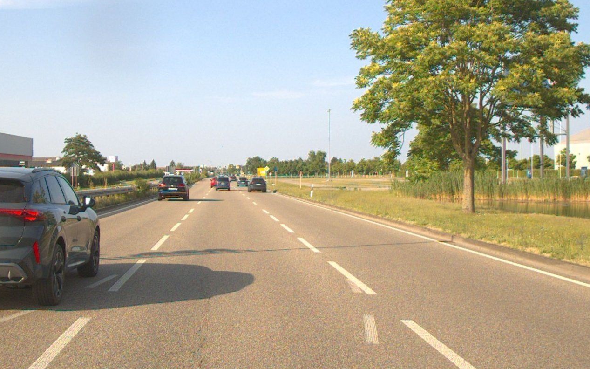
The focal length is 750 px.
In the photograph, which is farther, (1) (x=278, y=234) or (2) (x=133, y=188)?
(2) (x=133, y=188)

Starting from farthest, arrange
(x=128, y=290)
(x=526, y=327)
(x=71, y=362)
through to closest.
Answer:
(x=128, y=290), (x=526, y=327), (x=71, y=362)

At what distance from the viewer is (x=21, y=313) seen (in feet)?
24.2

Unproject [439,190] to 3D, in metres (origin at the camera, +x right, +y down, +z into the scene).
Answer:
(13.36, 0.49, 70.74)

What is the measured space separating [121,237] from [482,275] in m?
10.1

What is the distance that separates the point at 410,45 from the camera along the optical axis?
36213 millimetres

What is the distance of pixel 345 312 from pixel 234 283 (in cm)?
277

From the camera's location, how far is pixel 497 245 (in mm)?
17047

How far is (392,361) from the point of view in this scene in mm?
6429

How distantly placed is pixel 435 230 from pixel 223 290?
12801 millimetres

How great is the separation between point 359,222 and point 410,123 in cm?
1056

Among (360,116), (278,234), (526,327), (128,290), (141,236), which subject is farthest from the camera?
(360,116)

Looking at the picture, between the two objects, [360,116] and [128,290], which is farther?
[360,116]

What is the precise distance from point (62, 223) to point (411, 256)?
8.49m

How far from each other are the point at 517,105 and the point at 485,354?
2764 cm

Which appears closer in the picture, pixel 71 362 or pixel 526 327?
pixel 71 362

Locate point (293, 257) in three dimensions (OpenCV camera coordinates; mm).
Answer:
(-34, 1378, 14872)

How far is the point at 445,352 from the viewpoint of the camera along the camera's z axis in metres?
6.81

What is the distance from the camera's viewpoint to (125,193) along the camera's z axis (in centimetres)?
4667

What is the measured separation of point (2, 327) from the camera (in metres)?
7.41

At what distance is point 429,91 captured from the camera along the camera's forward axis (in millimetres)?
32212

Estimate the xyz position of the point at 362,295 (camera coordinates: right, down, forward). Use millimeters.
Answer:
(894, 1414, 10207)

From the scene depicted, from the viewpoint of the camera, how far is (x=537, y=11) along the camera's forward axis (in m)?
36.3
